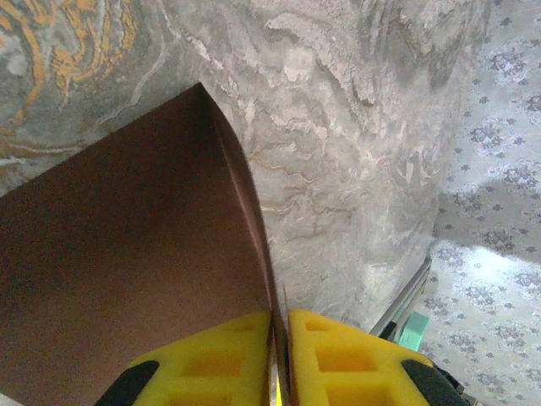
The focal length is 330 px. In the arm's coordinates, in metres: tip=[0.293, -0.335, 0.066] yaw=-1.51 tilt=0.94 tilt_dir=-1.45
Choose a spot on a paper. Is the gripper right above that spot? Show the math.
Paper: pixel (127, 254)
Spot straight below the gripper: (171, 269)
Gap right in the picture ≈ -0.014 m
Gap up in the picture ≈ 0.014 m
Picture right, in the arm's axes = (cos(yaw), sin(yaw)) = (cos(-1.51), sin(-1.51)) = (0.061, -0.998)
Picture up, in the arm's axes = (-sin(yaw), cos(yaw)) = (0.998, 0.061)
Move = gap right × picture right + gap up × picture up = -0.014 × (0.061, -0.998) + 0.014 × (0.998, 0.061) = (0.013, 0.015) m
New position = tip + move = (0.293, -0.335) + (0.013, 0.015) = (0.306, -0.320) m
Distance to move = √(0.013² + 0.015²) = 0.01985 m
Lined up (within 0.02 m)? 0.01985 < 0.02, so yes
